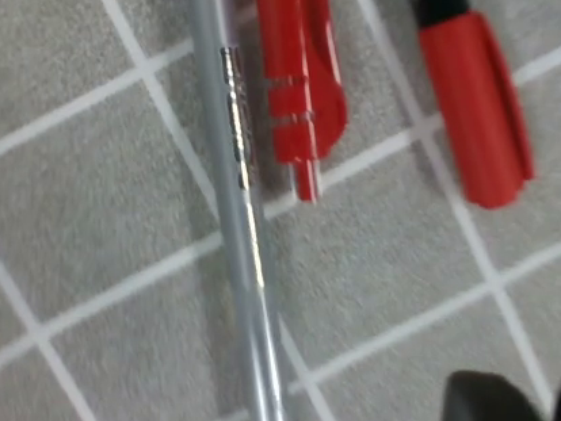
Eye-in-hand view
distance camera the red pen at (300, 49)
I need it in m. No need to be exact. 0.17 metres
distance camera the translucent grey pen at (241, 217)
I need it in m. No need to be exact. 0.18 metres
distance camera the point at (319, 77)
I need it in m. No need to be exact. 0.17 metres
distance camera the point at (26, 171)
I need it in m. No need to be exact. 0.17 metres
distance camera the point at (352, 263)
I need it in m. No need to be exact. 0.19 metres
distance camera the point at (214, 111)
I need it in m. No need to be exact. 0.18 metres
